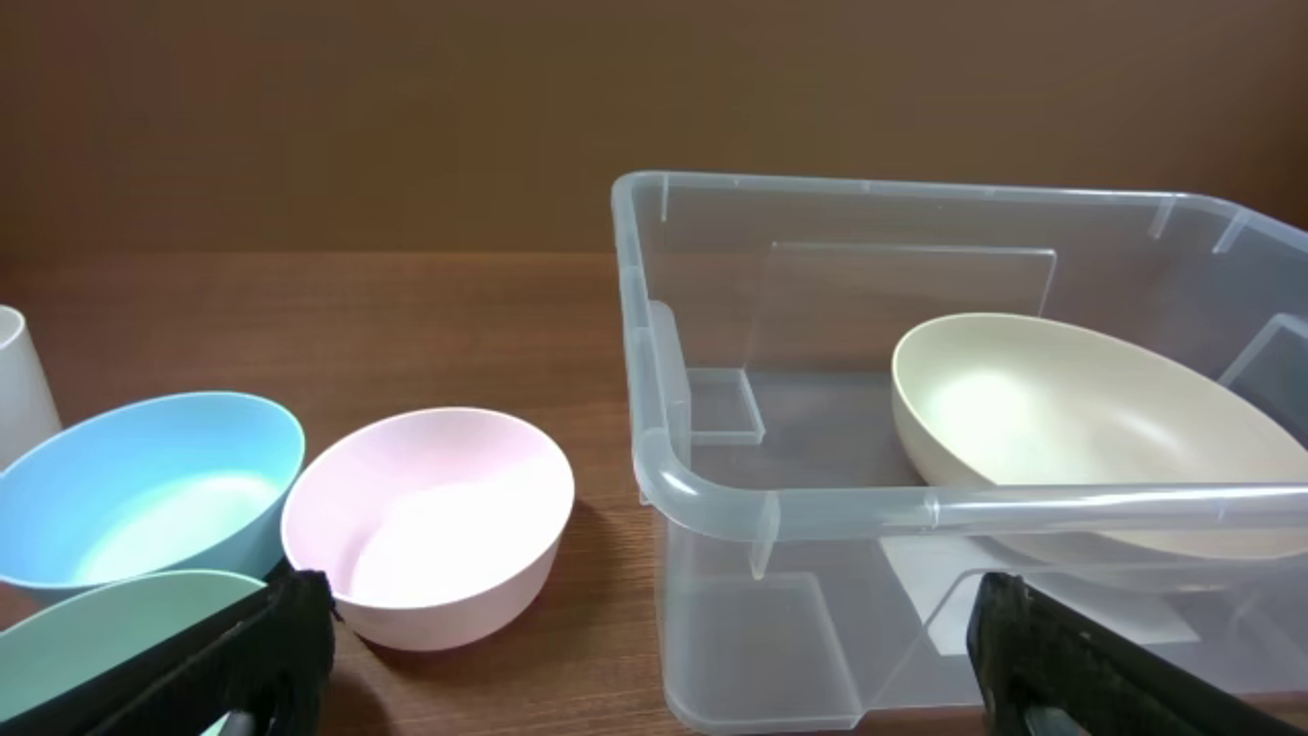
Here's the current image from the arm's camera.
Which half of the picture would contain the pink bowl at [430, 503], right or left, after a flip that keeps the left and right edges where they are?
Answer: left
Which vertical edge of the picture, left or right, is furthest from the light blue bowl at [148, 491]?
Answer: right
